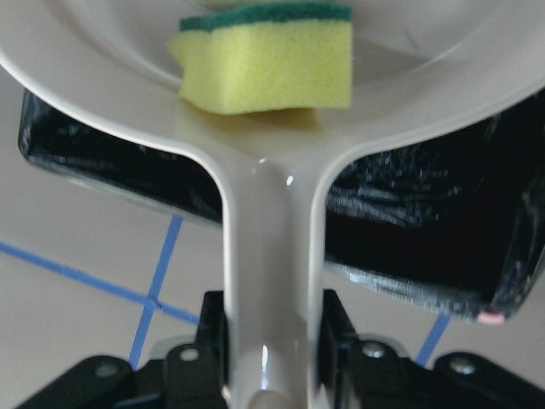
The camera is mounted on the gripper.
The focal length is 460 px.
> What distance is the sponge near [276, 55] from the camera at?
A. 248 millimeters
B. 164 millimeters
B
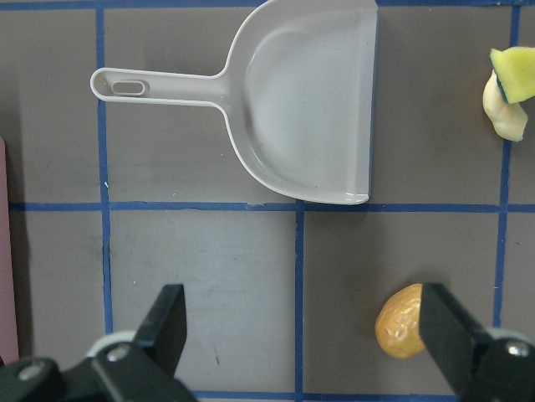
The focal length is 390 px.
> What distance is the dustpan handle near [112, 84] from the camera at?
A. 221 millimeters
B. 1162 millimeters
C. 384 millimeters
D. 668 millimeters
C
